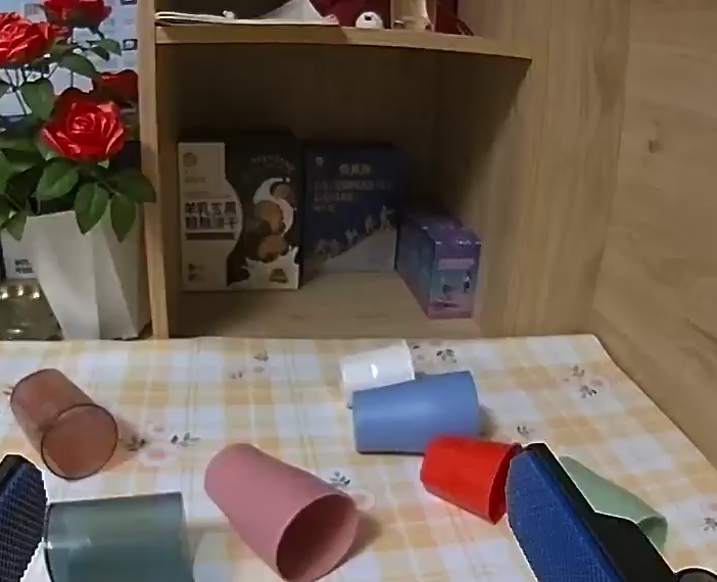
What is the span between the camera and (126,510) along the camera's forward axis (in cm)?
36.4

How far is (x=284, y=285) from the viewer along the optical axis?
3.058ft

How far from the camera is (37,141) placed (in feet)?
1.851

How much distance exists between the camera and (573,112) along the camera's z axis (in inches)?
27.23

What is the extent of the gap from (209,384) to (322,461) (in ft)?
0.551

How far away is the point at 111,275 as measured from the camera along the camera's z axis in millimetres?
686

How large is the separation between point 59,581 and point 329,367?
1.307 ft

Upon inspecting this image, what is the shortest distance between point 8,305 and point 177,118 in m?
0.369

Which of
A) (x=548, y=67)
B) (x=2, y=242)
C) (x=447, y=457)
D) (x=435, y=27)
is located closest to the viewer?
(x=447, y=457)

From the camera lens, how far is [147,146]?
616 millimetres

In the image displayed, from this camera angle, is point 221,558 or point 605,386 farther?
point 605,386

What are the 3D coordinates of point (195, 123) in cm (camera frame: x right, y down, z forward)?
(-25.2, -26.6, 94.8)

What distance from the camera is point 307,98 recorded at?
3.171 ft

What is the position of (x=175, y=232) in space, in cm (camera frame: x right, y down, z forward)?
(-23.5, -7.6, 78.8)

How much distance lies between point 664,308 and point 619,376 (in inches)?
4.22

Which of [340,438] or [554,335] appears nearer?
[340,438]

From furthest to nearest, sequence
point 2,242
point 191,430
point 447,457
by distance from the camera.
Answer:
point 2,242 > point 191,430 > point 447,457

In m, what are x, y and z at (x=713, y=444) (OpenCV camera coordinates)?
(0.359, 0.149, 0.547)

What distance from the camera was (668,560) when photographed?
1.406ft

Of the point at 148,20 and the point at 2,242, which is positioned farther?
the point at 2,242

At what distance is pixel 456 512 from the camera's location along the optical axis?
0.481 meters

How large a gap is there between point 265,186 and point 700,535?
27.23 inches

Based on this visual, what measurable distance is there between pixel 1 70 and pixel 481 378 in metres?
0.601
